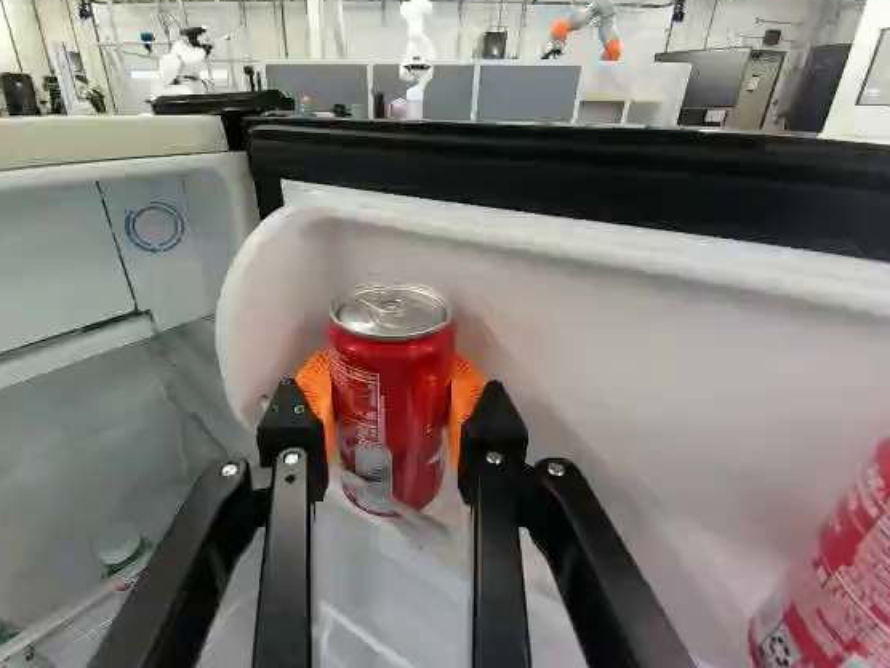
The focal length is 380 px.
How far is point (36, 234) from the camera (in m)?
0.242
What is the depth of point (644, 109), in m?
3.245
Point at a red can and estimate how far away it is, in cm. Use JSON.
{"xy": [389, 330], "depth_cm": 16.1}
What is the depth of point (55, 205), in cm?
24.5
